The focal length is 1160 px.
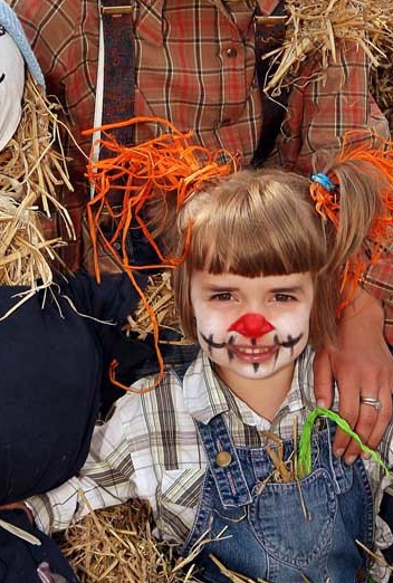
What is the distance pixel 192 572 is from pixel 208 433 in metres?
0.28

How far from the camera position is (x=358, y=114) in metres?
2.48

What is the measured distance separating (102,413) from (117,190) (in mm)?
450

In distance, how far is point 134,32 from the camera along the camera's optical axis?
2.36 metres

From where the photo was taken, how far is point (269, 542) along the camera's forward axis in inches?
87.3

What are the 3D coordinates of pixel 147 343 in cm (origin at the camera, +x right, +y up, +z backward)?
(-9, -10, -219)

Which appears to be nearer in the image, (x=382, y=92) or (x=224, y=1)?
(x=224, y=1)

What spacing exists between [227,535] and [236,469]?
0.46 feet

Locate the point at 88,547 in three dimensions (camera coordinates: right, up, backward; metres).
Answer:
(-0.20, -0.49, -2.21)

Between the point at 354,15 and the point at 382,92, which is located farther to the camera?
the point at 382,92

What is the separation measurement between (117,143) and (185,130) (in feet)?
0.60

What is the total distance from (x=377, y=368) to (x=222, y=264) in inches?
16.6

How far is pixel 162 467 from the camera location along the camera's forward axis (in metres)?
2.17

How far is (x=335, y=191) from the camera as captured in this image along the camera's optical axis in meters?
2.17

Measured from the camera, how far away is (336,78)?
2.46 m

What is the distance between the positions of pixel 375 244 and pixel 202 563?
715mm

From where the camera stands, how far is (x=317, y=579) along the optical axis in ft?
7.37

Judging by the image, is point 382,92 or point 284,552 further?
point 382,92

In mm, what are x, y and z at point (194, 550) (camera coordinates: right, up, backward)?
(-3, -489, -2207)

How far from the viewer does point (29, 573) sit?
6.71ft

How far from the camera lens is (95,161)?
2.27 m
